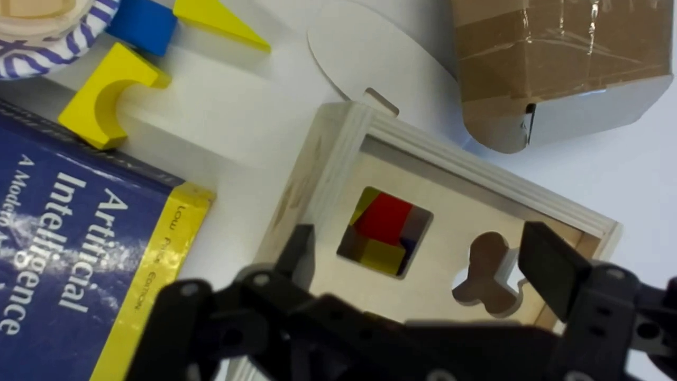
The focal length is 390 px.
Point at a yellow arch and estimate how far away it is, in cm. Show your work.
Pixel: (109, 94)
Opposite edges: (83, 138), (145, 59)
Apparent span = sqrt((145 - 83)^2 + (138 - 59)^2) = 100 px
Actual span ≈ 6.1 cm
Depth = focal length * actual span / apparent span = 390 * 6.1 / 100 = 23.8 cm
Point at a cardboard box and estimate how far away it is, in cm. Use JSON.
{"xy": [560, 47], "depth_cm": 25.0}
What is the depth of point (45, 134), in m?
0.22
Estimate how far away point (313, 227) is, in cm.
14.9
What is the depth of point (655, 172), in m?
0.33
